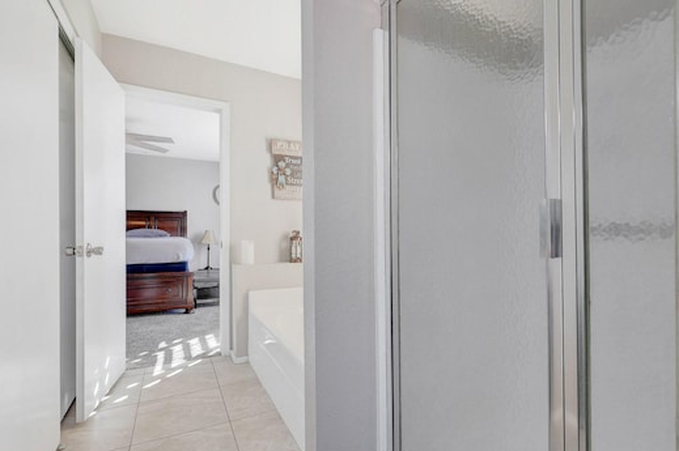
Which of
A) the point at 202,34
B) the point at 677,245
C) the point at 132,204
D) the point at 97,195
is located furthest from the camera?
the point at 132,204

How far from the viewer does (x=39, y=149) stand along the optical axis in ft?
4.75

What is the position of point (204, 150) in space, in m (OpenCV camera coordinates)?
(-2.47, -1.36, 6.46)

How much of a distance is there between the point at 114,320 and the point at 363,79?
225 centimetres

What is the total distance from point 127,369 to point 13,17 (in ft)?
7.60

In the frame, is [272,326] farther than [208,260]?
No

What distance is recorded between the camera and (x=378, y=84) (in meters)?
1.28

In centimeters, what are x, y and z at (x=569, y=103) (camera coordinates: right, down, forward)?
(47, -24, 69)

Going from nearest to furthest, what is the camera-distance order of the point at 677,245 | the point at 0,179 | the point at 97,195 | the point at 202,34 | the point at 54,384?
the point at 677,245 → the point at 0,179 → the point at 54,384 → the point at 97,195 → the point at 202,34

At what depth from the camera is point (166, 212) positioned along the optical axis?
6837 mm

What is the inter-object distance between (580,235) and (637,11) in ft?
1.31

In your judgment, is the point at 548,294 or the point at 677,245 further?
the point at 548,294

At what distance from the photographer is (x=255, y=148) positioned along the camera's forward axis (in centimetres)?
302

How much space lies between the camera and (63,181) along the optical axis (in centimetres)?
194

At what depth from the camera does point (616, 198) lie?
2.04ft

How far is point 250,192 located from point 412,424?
2320 millimetres

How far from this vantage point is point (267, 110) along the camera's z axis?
10.2 feet

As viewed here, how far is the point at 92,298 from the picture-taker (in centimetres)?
196

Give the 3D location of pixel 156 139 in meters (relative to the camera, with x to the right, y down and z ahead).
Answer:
(-2.84, -1.34, 5.48)

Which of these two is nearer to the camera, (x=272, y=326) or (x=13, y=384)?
(x=13, y=384)

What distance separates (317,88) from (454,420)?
3.73 ft

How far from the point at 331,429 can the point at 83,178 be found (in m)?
1.78

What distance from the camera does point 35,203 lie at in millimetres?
1390
